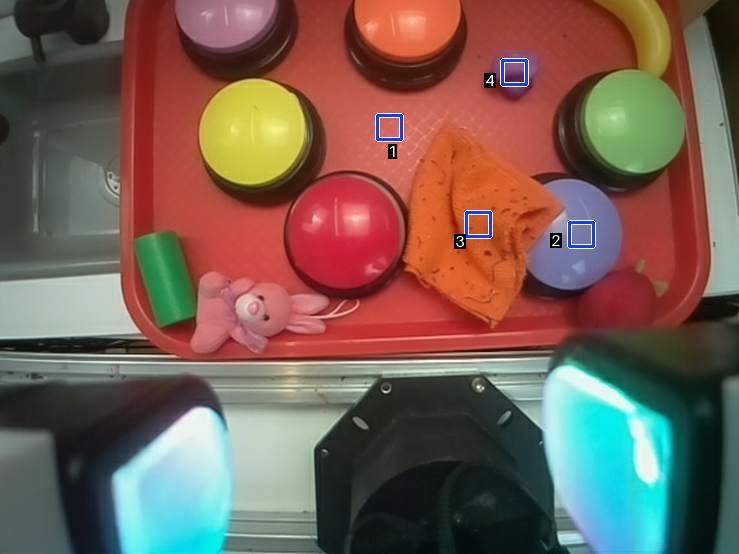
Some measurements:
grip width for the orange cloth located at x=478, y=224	91 mm
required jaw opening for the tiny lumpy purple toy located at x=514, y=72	30 mm
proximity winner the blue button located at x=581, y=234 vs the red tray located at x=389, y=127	the blue button
